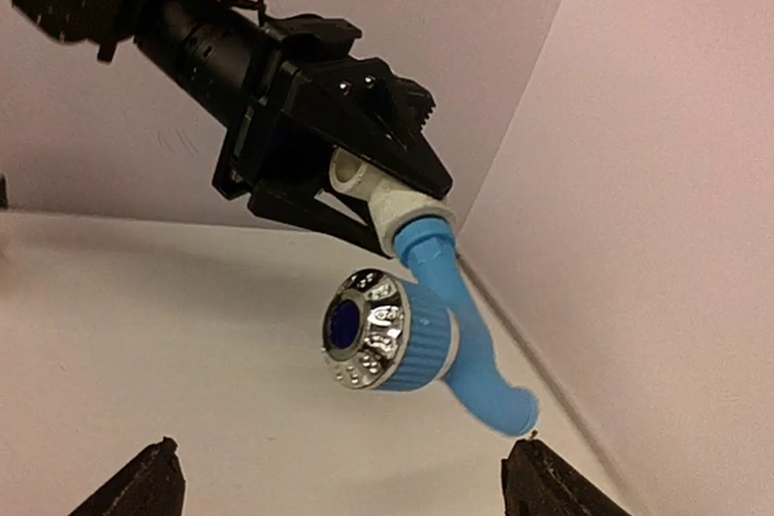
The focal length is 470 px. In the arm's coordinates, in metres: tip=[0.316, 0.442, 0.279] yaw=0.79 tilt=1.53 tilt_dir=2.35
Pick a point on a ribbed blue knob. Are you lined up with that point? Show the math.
Ribbed blue knob: at (389, 336)
Going straight down, the gripper lands: below the picture
Gap right in the picture: about 0.015 m
Gap up in the picture: about 0.056 m
Picture right, in the arm's axes = (cos(yaw), sin(yaw)) = (cos(0.79), sin(0.79)) = (0.704, 0.710)
Picture up, in the arm's axes = (-sin(yaw), cos(yaw)) = (-0.710, 0.704)
Move = gap right * picture right + gap up * picture up = 0.015 * (0.704, 0.710) + 0.056 * (-0.710, 0.704) = (-0.029, 0.050) m
Goal = tip + move = (0.316, 0.442) + (-0.029, 0.050) = (0.287, 0.492) m
Distance to move = sqrt((-0.029)^2 + 0.050^2) = 0.058 m
Lined up (within 0.02 m)? 0.058 >= 0.02, so no
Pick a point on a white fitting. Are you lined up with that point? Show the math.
White fitting: at (396, 204)
Going straight down, the gripper lands: below the picture
Gap right in the picture: about 0.020 m
Gap up in the picture: about 0.127 m
Picture right, in the arm's axes = (cos(yaw), sin(yaw)) = (cos(0.79), sin(0.79)) = (0.704, 0.710)
Picture up, in the arm's axes = (-sin(yaw), cos(yaw)) = (-0.710, 0.704)
Move = gap right * picture right + gap up * picture up = 0.020 * (0.704, 0.710) + 0.127 * (-0.710, 0.704) = (-0.076, 0.104) m
Goal = tip + move = (0.316, 0.442) + (-0.076, 0.104) = (0.240, 0.546) m
Distance to move = sqrt((-0.076)^2 + 0.104^2) = 0.129 m
Lined up (within 0.02 m)? 0.129 >= 0.02, so no
